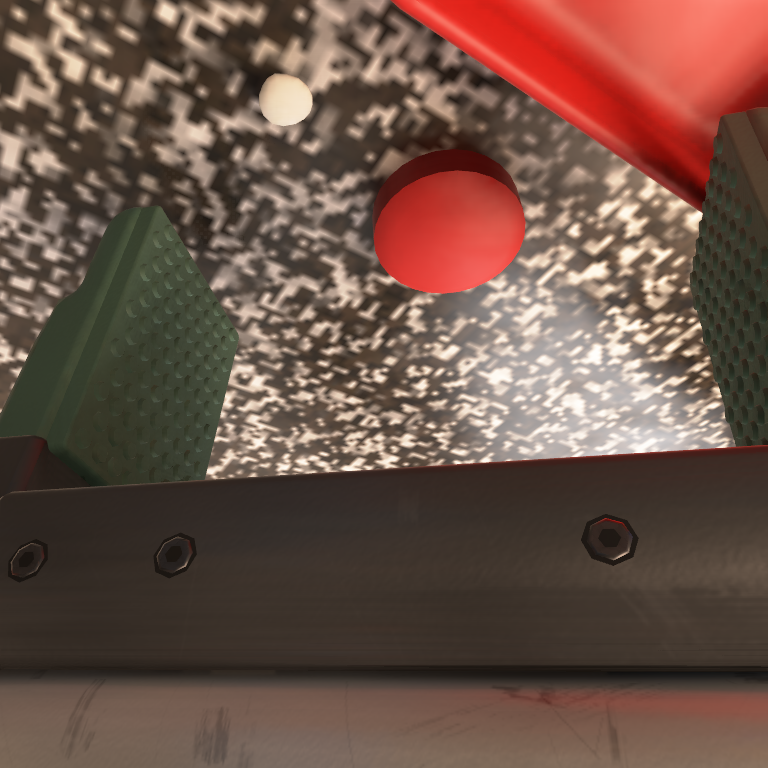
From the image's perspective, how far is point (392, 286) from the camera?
163 mm

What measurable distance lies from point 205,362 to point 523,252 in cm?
7.6

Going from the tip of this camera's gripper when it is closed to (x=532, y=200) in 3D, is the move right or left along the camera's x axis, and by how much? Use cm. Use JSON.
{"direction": "right", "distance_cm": 2.3}

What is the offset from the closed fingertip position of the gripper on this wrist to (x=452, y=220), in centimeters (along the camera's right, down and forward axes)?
(0.4, -0.7, 0.8)

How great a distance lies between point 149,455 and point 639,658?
0.084m

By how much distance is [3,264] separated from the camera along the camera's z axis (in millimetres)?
152

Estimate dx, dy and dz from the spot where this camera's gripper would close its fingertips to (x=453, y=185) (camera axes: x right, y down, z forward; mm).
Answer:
(4, -12, 3)

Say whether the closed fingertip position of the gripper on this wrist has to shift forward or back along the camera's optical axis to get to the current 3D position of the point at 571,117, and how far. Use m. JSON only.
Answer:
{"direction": "back", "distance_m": 0.025}

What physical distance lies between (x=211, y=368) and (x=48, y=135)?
53 mm

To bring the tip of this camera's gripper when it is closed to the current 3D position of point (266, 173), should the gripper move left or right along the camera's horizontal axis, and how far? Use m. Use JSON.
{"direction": "left", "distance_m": 0.033}

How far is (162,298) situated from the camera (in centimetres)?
12.2

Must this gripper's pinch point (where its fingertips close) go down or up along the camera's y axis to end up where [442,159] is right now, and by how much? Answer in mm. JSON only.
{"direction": "up", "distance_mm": 18}

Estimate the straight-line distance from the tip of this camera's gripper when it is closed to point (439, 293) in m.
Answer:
0.038

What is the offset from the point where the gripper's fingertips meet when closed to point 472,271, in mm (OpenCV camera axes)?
(10, 2, 19)

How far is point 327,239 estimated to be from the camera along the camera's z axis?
15.1 centimetres

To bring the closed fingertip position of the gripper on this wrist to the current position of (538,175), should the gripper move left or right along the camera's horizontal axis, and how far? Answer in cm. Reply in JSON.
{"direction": "right", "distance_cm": 2.3}

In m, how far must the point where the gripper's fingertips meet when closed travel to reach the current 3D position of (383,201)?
0.017

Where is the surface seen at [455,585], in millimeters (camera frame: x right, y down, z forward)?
(7, 18, 62)

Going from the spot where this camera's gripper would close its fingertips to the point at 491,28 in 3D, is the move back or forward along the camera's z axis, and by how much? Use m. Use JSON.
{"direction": "back", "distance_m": 0.029}

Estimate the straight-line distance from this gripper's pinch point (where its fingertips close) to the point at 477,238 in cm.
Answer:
1.6
